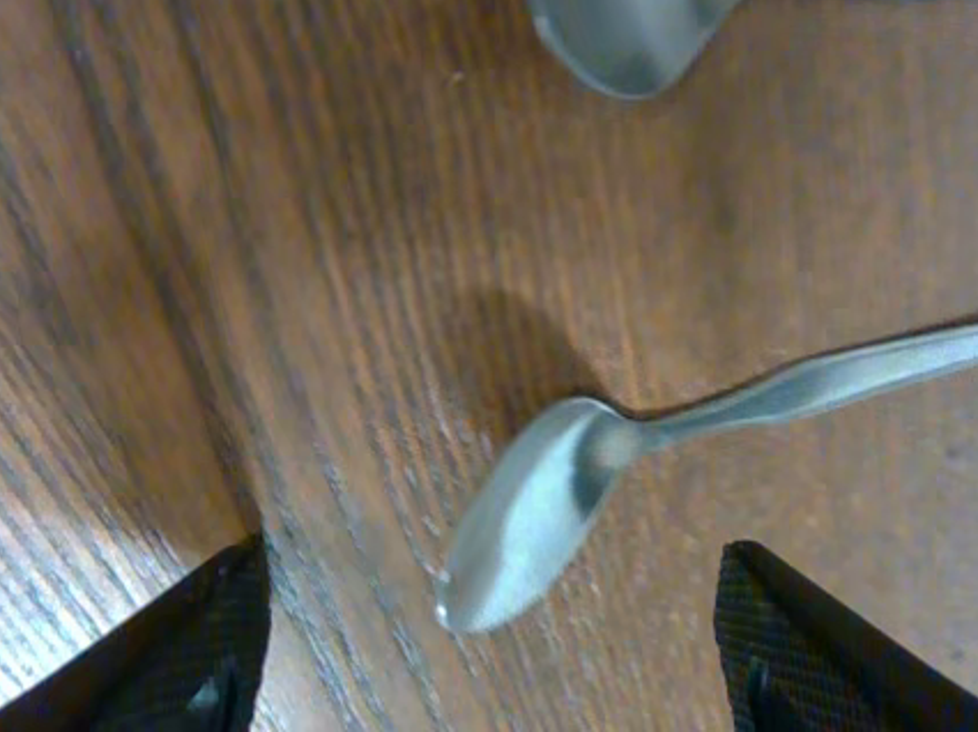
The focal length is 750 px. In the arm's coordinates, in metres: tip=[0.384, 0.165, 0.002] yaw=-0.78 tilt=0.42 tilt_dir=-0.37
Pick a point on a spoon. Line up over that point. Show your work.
Spoon: pixel (569, 456)
Where the gripper would land: (452, 523)
Error right in the picture ~ 0.018 m
Error up in the picture ~ 0.008 m
Picture right, in the arm's axes = (cos(yaw), sin(yaw)) = (cos(-0.78), sin(-0.78)) = (0.711, -0.703)
Picture up, in the arm's axes = (-sin(yaw), cos(yaw)) = (0.703, 0.711)
Move = error right * picture right + error up * picture up = 0.018 * (0.711, -0.703) + 0.008 * (0.703, 0.711) = (0.018, -0.007) m
New position = tip + move = (0.384, 0.165) + (0.018, -0.007) = (0.402, 0.158) m
Length of the move = sqrt(0.018**2 + (-0.007)**2) = 0.019 m
Already lined up (within 0.02 m)? 0.019 < 0.02, so yes
